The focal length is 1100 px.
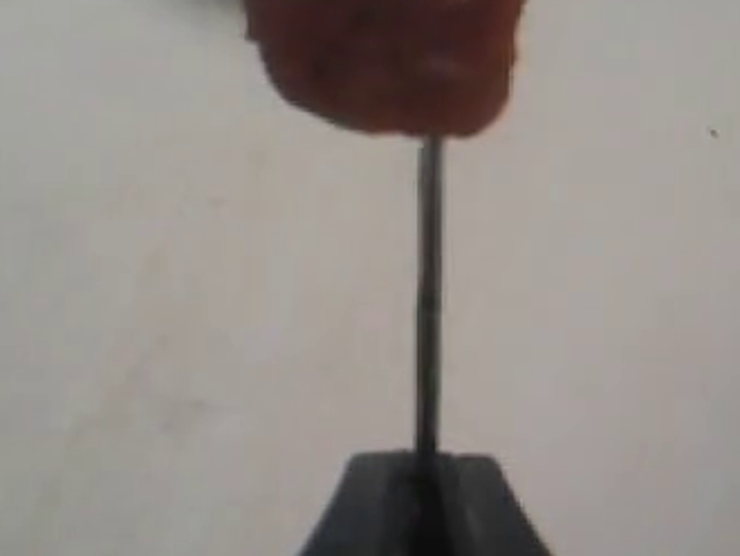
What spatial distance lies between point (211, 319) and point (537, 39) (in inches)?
4.03

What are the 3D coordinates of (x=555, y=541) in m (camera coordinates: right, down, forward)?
(0.038, 0.055, 0.230)

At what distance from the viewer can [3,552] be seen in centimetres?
16.5

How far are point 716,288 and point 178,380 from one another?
0.480 feet

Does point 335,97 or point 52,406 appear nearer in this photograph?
point 335,97

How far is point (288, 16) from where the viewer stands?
9.7 centimetres

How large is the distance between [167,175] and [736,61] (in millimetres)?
168

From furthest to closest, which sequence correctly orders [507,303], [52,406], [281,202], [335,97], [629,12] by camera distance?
[629,12], [507,303], [281,202], [52,406], [335,97]

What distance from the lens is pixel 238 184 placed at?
0.636 feet

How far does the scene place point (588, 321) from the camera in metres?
0.242

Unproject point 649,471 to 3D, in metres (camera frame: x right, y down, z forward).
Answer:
(0.063, 0.044, 0.249)

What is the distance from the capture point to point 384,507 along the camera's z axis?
101mm

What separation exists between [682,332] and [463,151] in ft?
0.252

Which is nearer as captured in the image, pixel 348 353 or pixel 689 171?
pixel 348 353

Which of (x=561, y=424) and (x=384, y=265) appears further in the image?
(x=561, y=424)

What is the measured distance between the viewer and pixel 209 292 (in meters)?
0.189

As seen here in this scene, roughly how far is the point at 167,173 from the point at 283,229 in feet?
0.078

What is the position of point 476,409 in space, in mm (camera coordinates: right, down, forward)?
(21, 26, 221)

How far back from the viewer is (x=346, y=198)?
0.207 meters

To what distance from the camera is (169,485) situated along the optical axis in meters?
0.181

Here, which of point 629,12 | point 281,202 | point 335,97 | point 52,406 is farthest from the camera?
point 629,12

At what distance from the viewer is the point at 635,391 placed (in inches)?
9.80

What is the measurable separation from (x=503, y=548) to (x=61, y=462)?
0.316 feet
